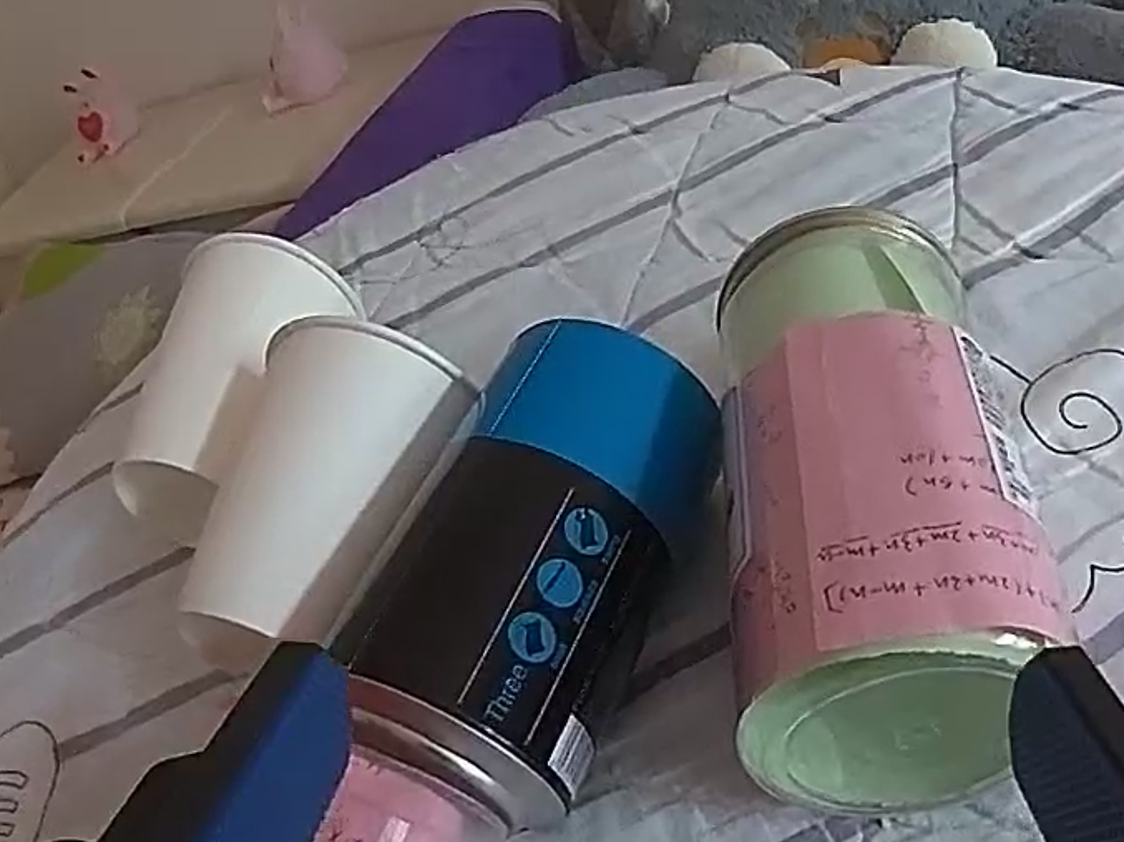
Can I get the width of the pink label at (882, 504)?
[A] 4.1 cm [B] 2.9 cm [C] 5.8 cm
C
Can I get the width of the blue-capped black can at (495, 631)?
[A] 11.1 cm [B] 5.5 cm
B
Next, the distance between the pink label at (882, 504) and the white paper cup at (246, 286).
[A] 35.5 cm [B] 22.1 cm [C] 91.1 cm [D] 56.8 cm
B
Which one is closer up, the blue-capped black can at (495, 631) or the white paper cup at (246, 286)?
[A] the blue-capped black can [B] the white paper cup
A
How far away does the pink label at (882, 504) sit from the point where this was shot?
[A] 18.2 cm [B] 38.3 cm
A
